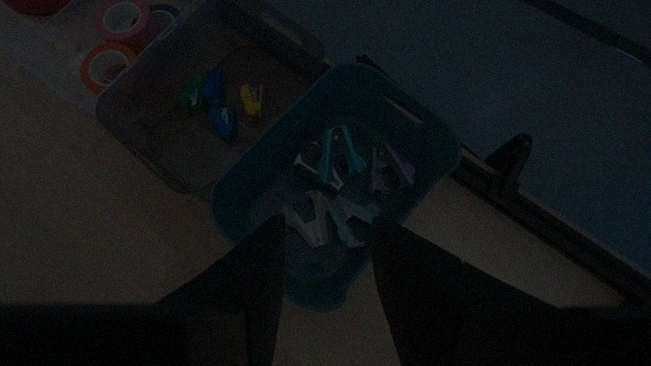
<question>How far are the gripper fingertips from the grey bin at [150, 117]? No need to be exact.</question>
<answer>The fingertips are 35 centimetres from the grey bin at [150, 117].</answer>
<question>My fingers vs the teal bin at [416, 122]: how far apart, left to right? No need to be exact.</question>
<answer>Roughly 10 centimetres to the right.</answer>
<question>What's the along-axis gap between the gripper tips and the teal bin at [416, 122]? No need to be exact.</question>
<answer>Still 24 centimetres.</answer>
